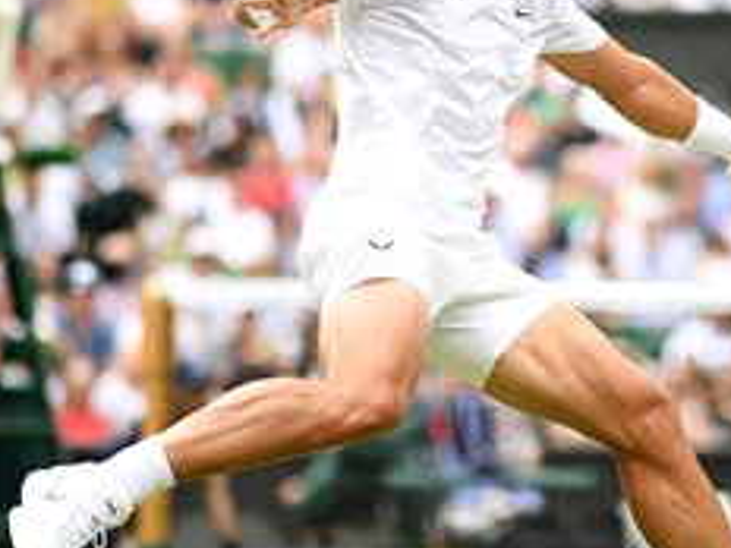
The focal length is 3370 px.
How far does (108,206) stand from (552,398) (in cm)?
1066

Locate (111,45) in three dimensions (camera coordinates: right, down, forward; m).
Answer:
(-1.87, -1.69, 25.05)

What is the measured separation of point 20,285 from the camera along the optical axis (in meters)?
17.1

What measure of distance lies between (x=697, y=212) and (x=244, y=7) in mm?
17223

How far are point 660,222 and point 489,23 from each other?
52.2ft

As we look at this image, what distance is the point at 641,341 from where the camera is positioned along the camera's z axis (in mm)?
20454

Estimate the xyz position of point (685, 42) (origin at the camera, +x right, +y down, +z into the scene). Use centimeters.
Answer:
(250, -181, 2621)

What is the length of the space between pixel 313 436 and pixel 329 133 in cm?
1713

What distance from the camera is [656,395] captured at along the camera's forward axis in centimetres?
843

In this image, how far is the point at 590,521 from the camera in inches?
771

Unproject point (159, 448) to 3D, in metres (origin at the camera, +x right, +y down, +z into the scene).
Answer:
(-0.48, 0.41, 7.97)

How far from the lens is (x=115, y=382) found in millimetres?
20816

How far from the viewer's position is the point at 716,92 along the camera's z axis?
26065 mm

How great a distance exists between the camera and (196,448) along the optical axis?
26.1 feet

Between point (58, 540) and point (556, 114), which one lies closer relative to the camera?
point (58, 540)

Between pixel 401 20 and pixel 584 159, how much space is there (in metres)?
16.7

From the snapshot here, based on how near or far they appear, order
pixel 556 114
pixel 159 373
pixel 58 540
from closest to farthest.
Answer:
pixel 58 540
pixel 159 373
pixel 556 114

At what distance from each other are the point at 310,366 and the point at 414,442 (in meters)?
0.76

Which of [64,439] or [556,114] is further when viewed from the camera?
[556,114]

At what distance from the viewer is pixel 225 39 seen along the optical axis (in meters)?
26.5

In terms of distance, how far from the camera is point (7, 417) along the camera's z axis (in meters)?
17.3

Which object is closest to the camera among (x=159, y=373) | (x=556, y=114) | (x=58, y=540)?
(x=58, y=540)
